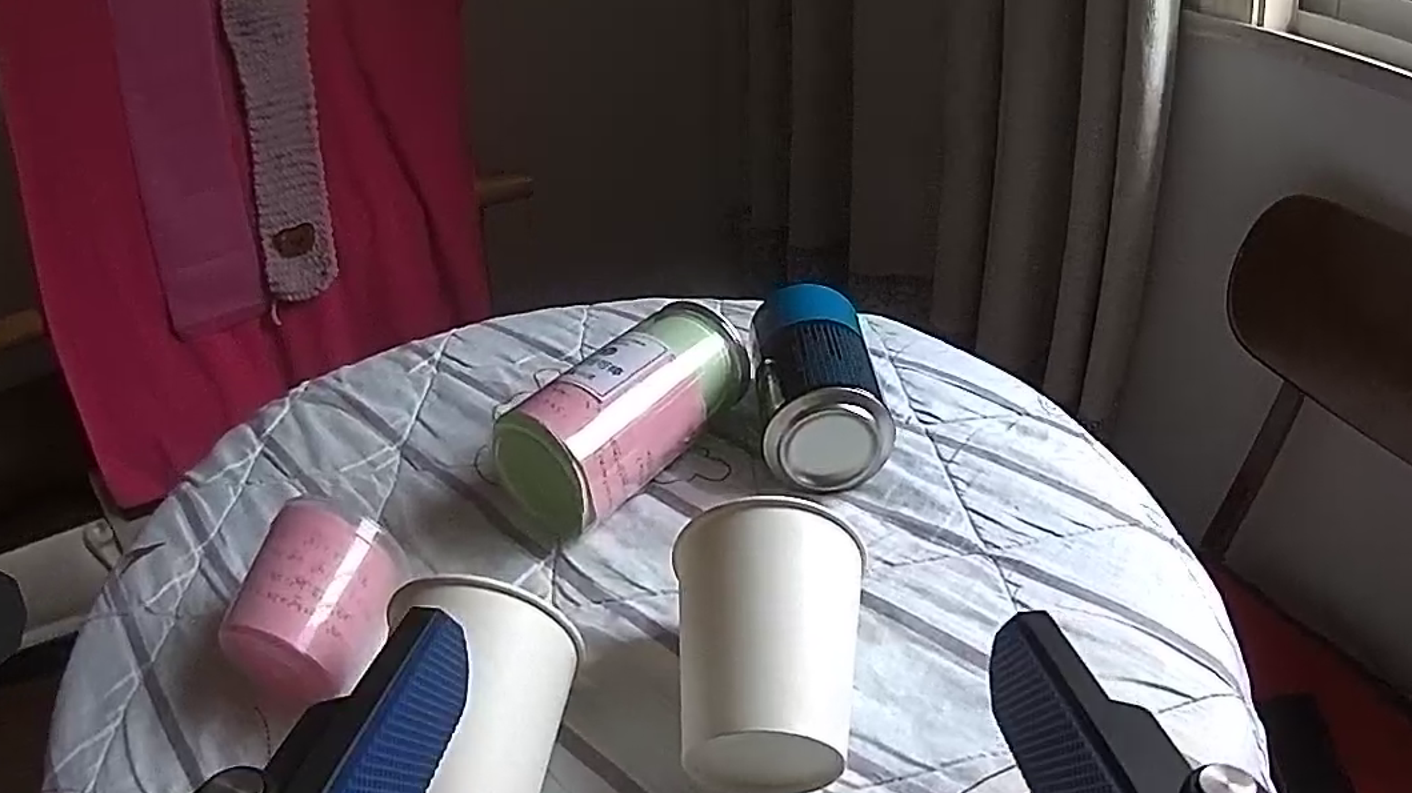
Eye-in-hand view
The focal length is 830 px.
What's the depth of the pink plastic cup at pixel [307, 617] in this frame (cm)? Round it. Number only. 27
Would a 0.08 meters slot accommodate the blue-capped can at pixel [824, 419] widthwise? yes
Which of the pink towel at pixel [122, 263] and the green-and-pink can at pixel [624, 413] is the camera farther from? pink towel
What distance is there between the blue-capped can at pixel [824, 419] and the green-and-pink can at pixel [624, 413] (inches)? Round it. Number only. 4
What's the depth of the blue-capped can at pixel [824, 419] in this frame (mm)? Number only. 379
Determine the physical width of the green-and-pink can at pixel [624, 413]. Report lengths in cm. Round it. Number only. 7
